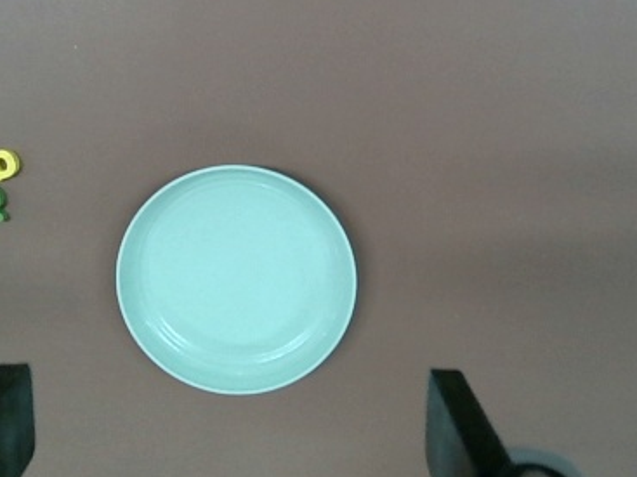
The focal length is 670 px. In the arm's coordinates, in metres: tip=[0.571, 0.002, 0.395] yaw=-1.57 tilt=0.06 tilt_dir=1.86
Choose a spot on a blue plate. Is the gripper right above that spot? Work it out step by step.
Blue plate: pixel (235, 259)
Going straight down, the gripper lands at: (289, 148)
Gap right in the picture ≈ -0.047 m
Gap up in the picture ≈ -0.095 m
Picture right, in the arm's axes = (cos(yaw), sin(yaw)) = (cos(-1.57), sin(-1.57)) = (0.001, -1.000)
Picture up, in the arm's axes = (-sin(yaw), cos(yaw)) = (1.000, 0.001)
Move = gap right × picture right + gap up × picture up = -0.047 × (0.001, -1.000) + (-0.095) × (1.000, 0.001) = (-0.095, 0.047) m
Goal = tip + move = (0.571, 0.002) + (-0.095, 0.047) = (0.476, 0.049) m
Distance to move = √((-0.095)² + 0.047²) = 0.106 m
Lined up (within 0.02 m)? 0.106 ≥ 0.02, so no
